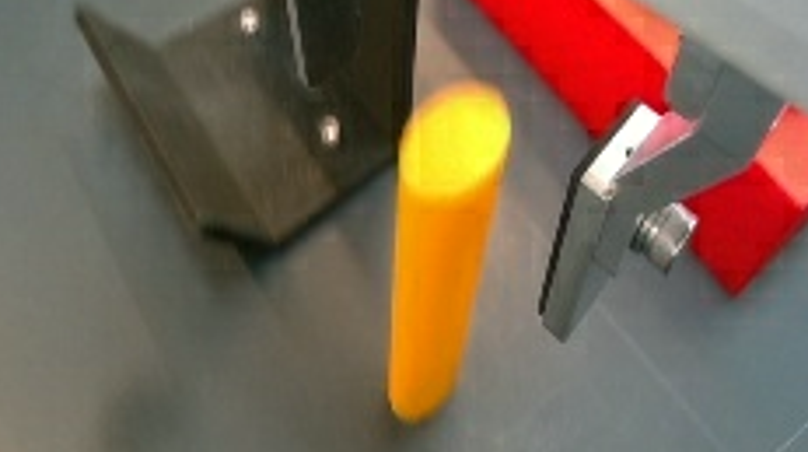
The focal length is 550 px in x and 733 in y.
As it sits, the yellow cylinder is 4.0 inches tall.
